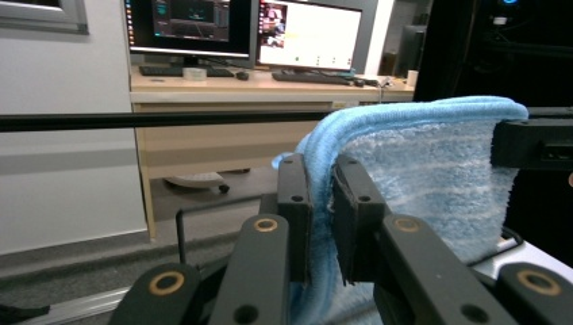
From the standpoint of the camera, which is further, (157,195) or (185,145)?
(157,195)

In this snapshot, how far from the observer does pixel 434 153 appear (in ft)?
0.409

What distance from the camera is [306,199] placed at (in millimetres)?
78

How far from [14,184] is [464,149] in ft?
4.574

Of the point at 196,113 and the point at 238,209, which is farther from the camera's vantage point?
the point at 238,209

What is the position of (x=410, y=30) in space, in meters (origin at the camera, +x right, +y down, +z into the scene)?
(0.958, -1.009, 2.234)

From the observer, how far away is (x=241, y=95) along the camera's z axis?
4.177ft

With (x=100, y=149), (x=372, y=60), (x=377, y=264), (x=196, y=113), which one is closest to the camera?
(x=377, y=264)

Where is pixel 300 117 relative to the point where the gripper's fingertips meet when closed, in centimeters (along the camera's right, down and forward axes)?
(4.8, -17.9, 101.6)

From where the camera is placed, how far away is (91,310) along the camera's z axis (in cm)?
103.2

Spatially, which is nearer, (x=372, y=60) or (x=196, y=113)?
(x=196, y=113)

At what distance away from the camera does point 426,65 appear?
4.598 feet

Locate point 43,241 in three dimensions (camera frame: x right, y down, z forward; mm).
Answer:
(-965, 318, 1159)

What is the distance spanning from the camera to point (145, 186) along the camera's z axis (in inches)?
49.95

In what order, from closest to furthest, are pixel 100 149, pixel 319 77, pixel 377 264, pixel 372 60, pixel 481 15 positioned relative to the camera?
pixel 377 264
pixel 100 149
pixel 481 15
pixel 319 77
pixel 372 60

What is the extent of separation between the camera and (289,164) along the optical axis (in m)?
0.099

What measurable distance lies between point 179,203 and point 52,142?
0.741 m

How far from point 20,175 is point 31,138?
145mm

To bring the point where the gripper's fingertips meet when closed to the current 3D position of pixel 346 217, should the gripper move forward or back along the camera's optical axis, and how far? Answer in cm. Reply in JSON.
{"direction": "back", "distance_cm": 3.3}

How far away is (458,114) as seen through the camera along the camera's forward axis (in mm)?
125

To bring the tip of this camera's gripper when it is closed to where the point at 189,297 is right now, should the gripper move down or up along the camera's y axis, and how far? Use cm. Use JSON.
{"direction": "down", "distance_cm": 1.8}

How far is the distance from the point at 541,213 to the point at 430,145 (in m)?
1.532

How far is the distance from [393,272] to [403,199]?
6.7 cm

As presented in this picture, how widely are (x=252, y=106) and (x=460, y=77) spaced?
968 millimetres

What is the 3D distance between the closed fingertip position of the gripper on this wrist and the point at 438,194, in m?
0.059

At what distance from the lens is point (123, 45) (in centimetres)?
101.8

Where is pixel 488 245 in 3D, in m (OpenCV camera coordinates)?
(0.089, 0.037, 0.127)
